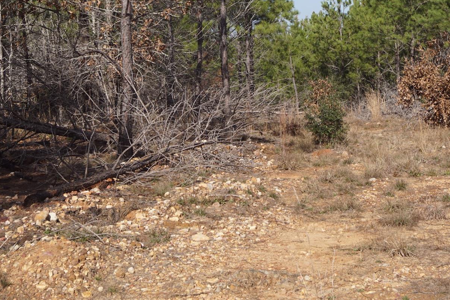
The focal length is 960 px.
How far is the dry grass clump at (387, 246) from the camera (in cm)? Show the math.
Edge pixels: (364, 246), (415, 248)
True span ≈ 40.7 cm
Span in the image = √((415 - 364)² + (248 - 246)²) = 51 px
Depth = focal length · true span / span in the image = 960 · 40.7 / 51 = 766.1 cm
